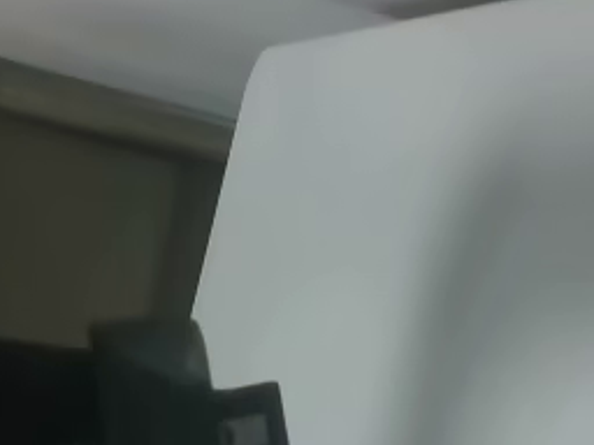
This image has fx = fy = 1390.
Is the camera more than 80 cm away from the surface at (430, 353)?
no
